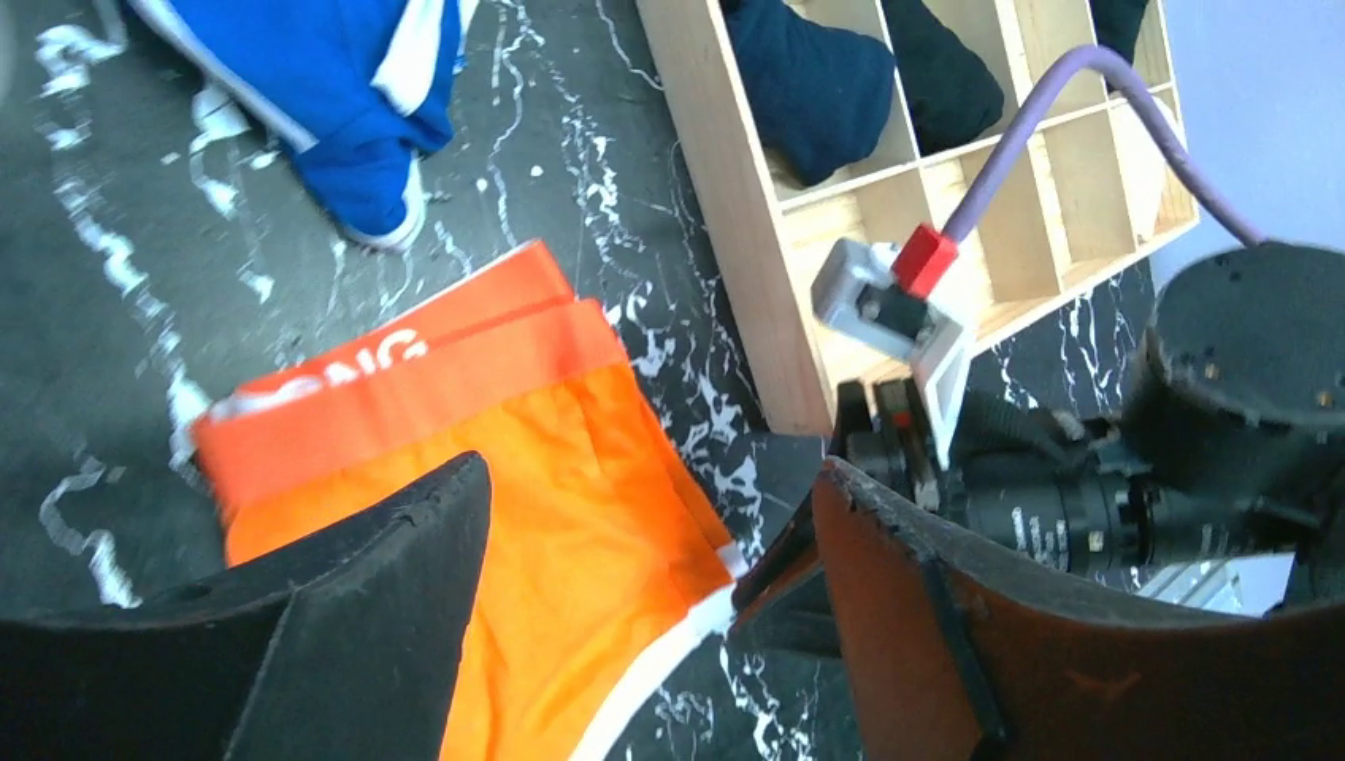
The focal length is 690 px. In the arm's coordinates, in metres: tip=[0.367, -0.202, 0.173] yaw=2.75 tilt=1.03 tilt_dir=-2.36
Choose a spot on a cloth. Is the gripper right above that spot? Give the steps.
Cloth: at (492, 373)
Spot straight below the gripper: (445, 441)
Offset right in the picture ~ 0.015 m
Offset up in the picture ~ 0.028 m
Picture right, in the arm's axes = (cos(yaw), sin(yaw)) = (cos(2.75), sin(2.75)) = (-0.924, 0.382)
Picture up, in the arm's axes = (-sin(yaw), cos(yaw)) = (-0.382, -0.924)
Move = offset right * picture right + offset up * picture up = 0.015 * (-0.924, 0.382) + 0.028 * (-0.382, -0.924) = (-0.025, -0.020) m
Target = tip + move = (0.367, -0.202) + (-0.025, -0.020) = (0.342, -0.222) m
Distance to move = sqrt((-0.025)**2 + (-0.020)**2) = 0.032 m
Lined up (within 0.02 m)? 0.032 >= 0.02, so no
